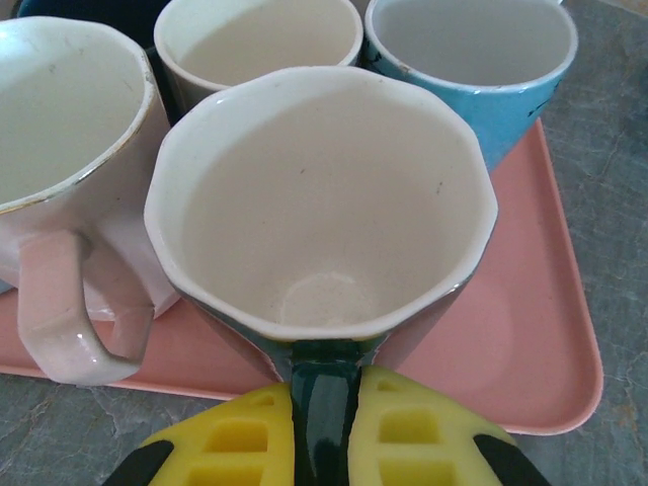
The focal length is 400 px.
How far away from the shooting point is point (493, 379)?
18.9 cm

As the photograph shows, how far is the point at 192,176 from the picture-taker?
0.11 meters

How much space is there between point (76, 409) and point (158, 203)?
0.470ft

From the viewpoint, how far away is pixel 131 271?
141 millimetres

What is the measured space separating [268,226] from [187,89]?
0.186ft

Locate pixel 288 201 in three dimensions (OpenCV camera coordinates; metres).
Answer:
(-0.011, -0.015, 0.139)

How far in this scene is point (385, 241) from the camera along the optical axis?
138mm

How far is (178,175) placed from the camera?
0.10 metres

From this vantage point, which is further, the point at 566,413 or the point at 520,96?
the point at 566,413

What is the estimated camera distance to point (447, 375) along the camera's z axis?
19.0cm

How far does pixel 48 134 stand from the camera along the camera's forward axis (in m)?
0.14

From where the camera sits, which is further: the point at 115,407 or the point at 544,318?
the point at 544,318

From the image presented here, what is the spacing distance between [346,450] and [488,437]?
2.4cm

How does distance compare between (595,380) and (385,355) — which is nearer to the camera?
(385,355)

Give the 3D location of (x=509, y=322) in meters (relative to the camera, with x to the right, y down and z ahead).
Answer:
(0.098, 0.040, 0.203)

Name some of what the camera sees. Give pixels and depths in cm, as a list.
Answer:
- pink mug (61, 203): 10.2 cm

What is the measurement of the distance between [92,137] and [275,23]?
0.10 metres

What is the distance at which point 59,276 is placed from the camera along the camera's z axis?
0.332 ft
